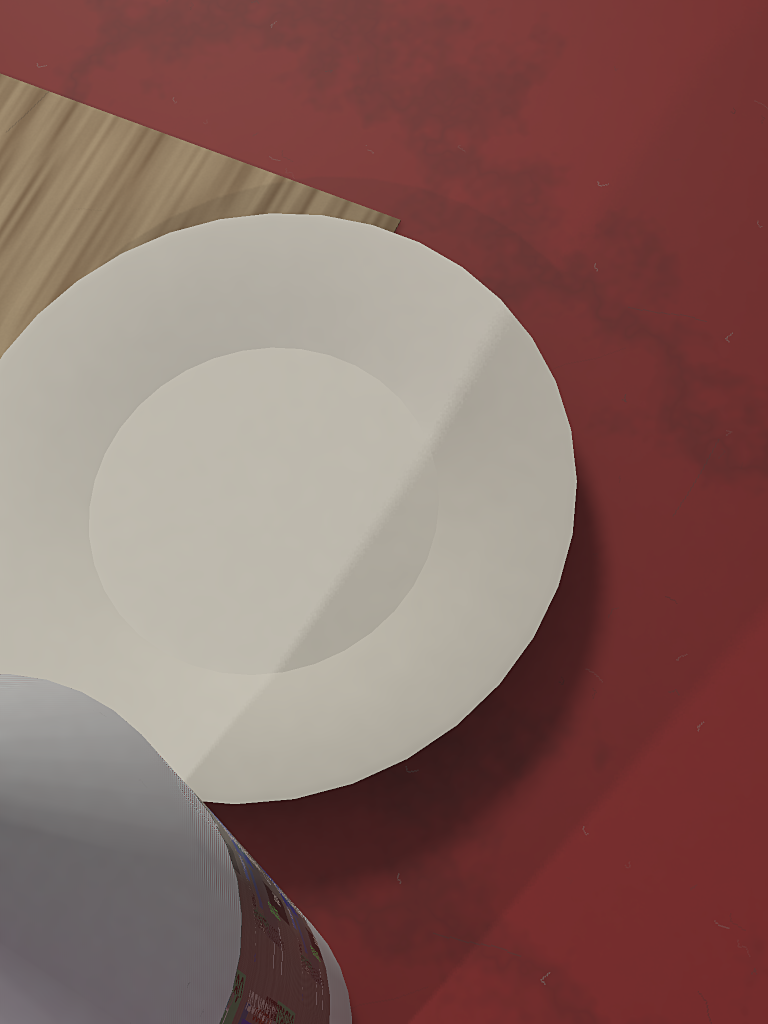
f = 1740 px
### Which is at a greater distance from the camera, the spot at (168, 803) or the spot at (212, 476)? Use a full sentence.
In this photo, of the spot at (168, 803) and the spot at (212, 476), the more distant one is the spot at (212, 476).

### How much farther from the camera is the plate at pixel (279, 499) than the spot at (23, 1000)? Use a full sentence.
The depth offset of the plate at pixel (279, 499) relative to the spot at (23, 1000) is 10 inches.

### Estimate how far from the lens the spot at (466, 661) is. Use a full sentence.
Along the camera's viewing axis, the spot at (466, 661) is 18 inches out.

